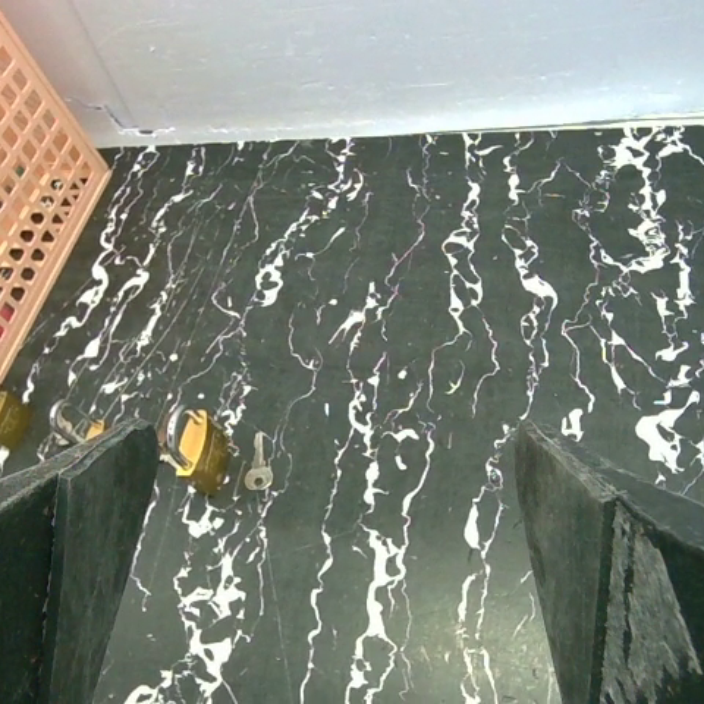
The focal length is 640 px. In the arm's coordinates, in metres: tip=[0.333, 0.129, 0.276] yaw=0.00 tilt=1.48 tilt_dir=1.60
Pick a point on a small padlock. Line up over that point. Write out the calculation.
Small padlock: at (3, 424)
Spot straight below the gripper: (455, 641)
Gap right in the picture ~ -0.328 m
Gap up in the picture ~ 0.165 m
Picture right, in the arm's axes = (cos(yaw), sin(yaw)) = (cos(0.00), sin(0.00)) = (1.000, 0.000)
Picture up, in the arm's axes = (-sin(yaw), cos(yaw)) = (0.000, 1.000)
Move = gap right * picture right + gap up * picture up = -0.328 * (1.000, 0.000) + 0.165 * (0.000, 1.000) = (-0.328, 0.165) m
Target = tip + move = (0.333, 0.129) + (-0.328, 0.165) = (0.005, 0.294) m
Distance to move = sqrt((-0.328)**2 + 0.165**2) = 0.367 m
Lined up before moving (within 0.02 m)? 0.367 >= 0.02, so no
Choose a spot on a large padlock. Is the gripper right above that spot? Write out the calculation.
Large padlock: at (192, 439)
Spot straight below the gripper: (455, 641)
Gap right in the picture ~ -0.158 m
Gap up in the picture ~ 0.125 m
Picture right, in the arm's axes = (cos(yaw), sin(yaw)) = (cos(0.00), sin(0.00)) = (1.000, 0.000)
Picture up, in the arm's axes = (-sin(yaw), cos(yaw)) = (0.000, 1.000)
Move = gap right * picture right + gap up * picture up = -0.158 * (1.000, 0.000) + 0.125 * (0.000, 1.000) = (-0.158, 0.125) m
Target = tip + move = (0.333, 0.129) + (-0.158, 0.125) = (0.175, 0.254) m
Distance to move = sqrt((-0.158)**2 + 0.125**2) = 0.201 m
Lined up (within 0.02 m)? 0.201 >= 0.02, so no
